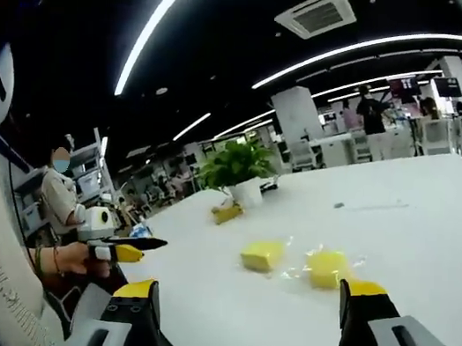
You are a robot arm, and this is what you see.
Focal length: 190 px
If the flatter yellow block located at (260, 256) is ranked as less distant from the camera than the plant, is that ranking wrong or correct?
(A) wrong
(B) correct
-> B
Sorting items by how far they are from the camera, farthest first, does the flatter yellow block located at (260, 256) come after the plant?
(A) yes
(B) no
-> A
